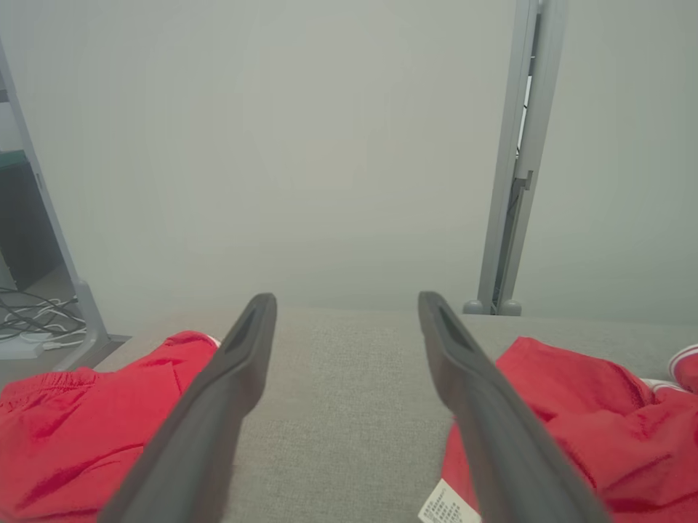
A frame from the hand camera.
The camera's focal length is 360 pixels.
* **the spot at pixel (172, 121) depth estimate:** 66.3 cm.
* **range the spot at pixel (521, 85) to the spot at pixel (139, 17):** 64.9 cm.
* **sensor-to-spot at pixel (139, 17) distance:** 59.1 cm.
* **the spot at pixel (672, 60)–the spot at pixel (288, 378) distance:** 69.8 cm.
